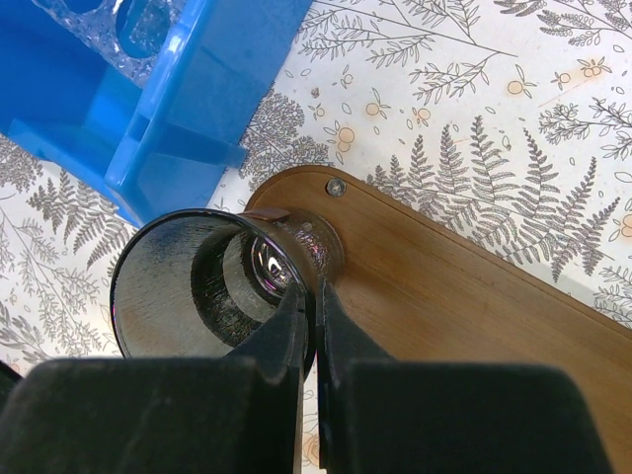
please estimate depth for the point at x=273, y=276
It's 0.212 m away.
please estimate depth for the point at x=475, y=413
It's 0.031 m away.
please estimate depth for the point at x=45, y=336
It's 0.342 m away.
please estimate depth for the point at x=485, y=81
It's 0.241 m away.
